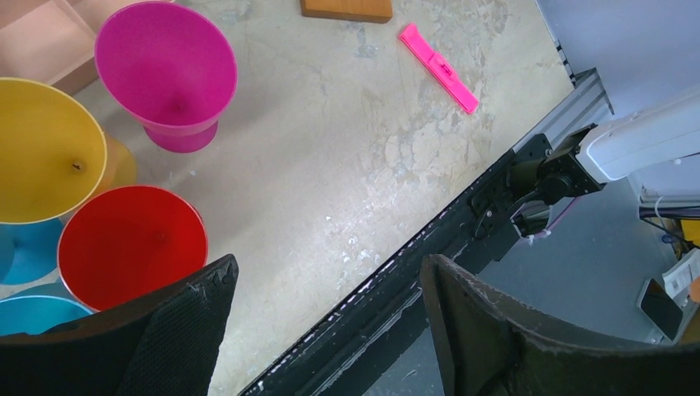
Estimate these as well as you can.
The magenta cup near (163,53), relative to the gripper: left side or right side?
Pretty sure it's left.
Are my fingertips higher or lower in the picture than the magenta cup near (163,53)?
In the picture, the fingertips appear lower than the magenta cup near (163,53).
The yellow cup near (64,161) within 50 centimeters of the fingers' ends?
Yes
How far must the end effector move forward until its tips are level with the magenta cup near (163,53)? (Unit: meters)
Looks like 0.188 meters.
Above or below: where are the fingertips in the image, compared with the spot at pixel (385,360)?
The fingertips appear above the spot at pixel (385,360) in the image.
